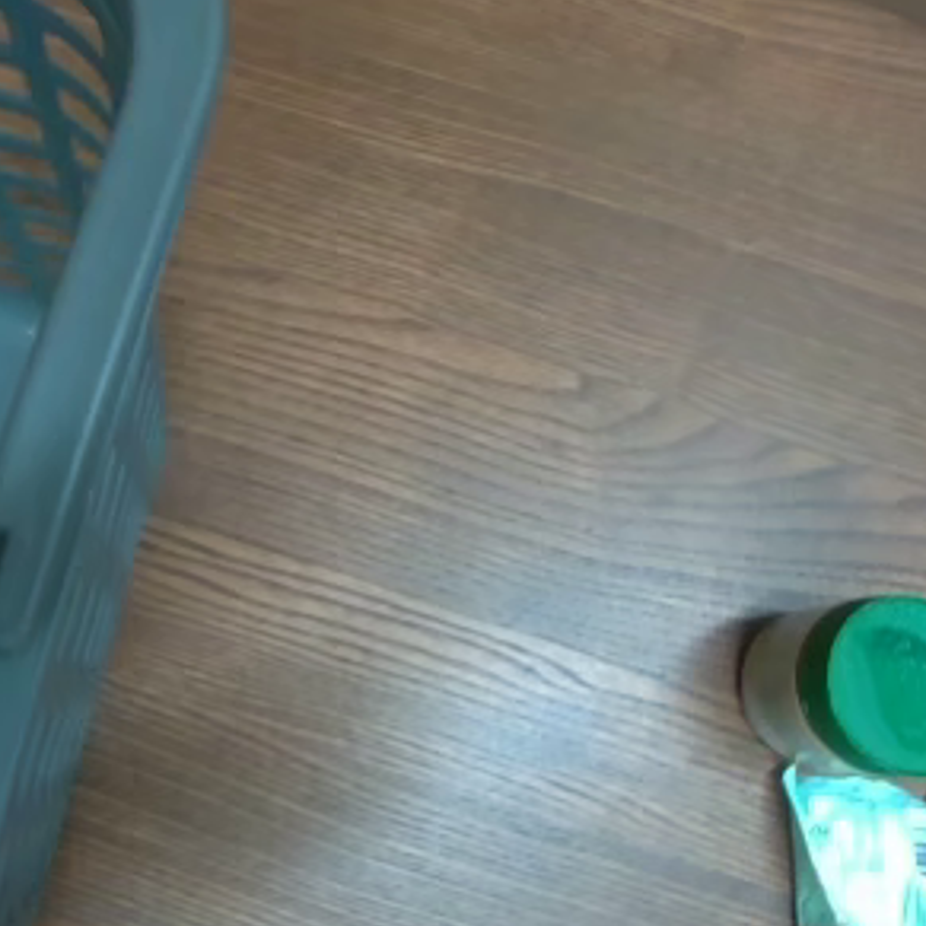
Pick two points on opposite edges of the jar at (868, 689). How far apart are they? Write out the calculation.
True size ≈ 6.1 cm
Edges: (868, 599), (868, 771)
Size in the image = 771 − 599 = 172 px
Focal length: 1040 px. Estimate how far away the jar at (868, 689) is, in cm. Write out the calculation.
Distance from the camera = focal length × true size / size in the image = 1040 × 6.1 / 172 = 36.9 cm
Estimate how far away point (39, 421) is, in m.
0.171
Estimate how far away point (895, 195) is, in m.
0.525
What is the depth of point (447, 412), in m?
0.472
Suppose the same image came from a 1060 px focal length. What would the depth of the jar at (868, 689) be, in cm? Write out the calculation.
Distance from the camera = focal length × true size / size in the image = 1060 × 6.1 / 172 = 37.6 cm
